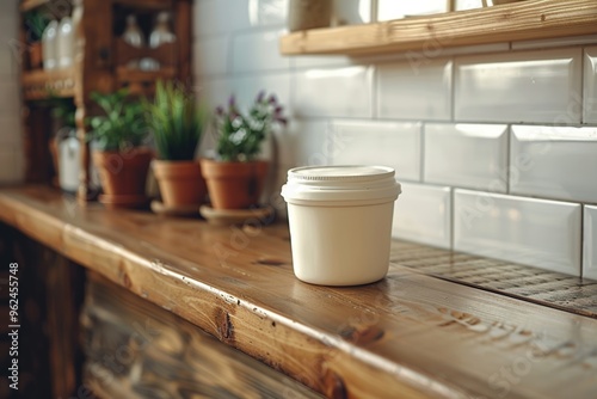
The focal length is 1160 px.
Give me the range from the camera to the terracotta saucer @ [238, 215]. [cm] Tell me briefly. Roughly 172 centimeters.
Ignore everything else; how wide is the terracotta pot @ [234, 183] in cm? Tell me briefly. I'd say 9 centimeters.
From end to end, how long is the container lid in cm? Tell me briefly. Around 13 centimeters, longest side.
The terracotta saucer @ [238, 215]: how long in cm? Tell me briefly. 11 centimeters end to end.
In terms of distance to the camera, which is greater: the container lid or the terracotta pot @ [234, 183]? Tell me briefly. The terracotta pot is the farther one.
